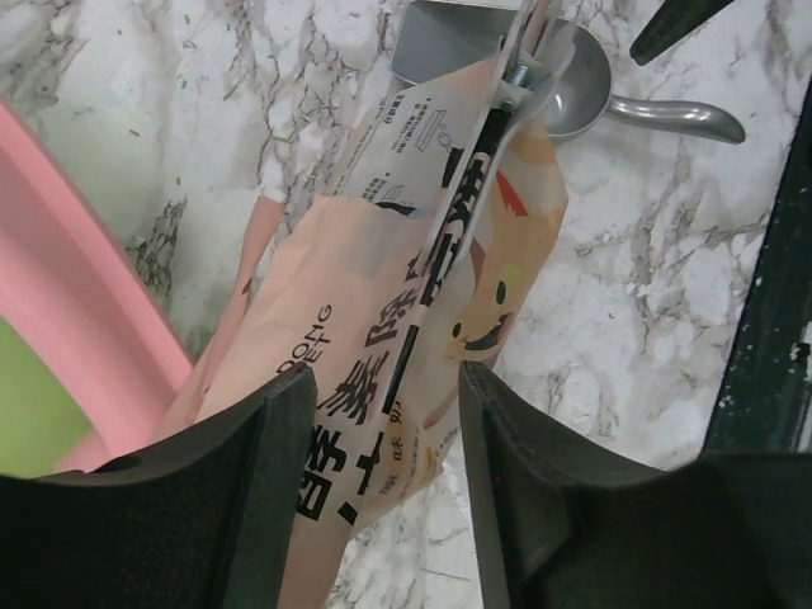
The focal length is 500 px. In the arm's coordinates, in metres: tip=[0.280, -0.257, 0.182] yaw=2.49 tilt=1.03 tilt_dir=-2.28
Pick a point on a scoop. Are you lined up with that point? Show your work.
Scoop: at (581, 98)
Going straight down, the gripper lands at: (386, 372)
Error right in the picture: about 0.136 m
Error up in the picture: about 0.183 m
Picture right, in the arm's axes = (cos(yaw), sin(yaw)) = (cos(2.49), sin(2.49)) = (-0.795, 0.606)
Picture up, in the arm's axes = (-sin(yaw), cos(yaw)) = (-0.606, -0.795)
Move = error right * picture right + error up * picture up = 0.136 * (-0.795, 0.606) + 0.183 * (-0.606, -0.795) = (-0.219, -0.063) m
Target = tip + move = (0.280, -0.257) + (-0.219, -0.063) = (0.061, -0.320) m
Length of the move = sqrt((-0.219)^2 + (-0.063)^2) = 0.228 m
Lined up (within 0.02 m)? 0.228 >= 0.02, so no
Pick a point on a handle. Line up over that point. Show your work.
Handle: at (694, 119)
Going straight down, the gripper lands at: (386, 372)
Error right in the picture: about 0.198 m
Error up in the picture: about 0.158 m
Picture right, in the arm's axes = (cos(yaw), sin(yaw)) = (cos(2.49), sin(2.49)) = (-0.795, 0.606)
Picture up, in the arm's axes = (-sin(yaw), cos(yaw)) = (-0.606, -0.795)
Move = error right * picture right + error up * picture up = 0.198 * (-0.795, 0.606) + 0.158 * (-0.606, -0.795) = (-0.253, -0.006) m
Target = tip + move = (0.280, -0.257) + (-0.253, -0.006) = (0.027, -0.263) m
Length of the move = sqrt((-0.253)^2 + (-0.006)^2) = 0.253 m
Lined up already (within 0.02 m)? 0.253 >= 0.02, so no
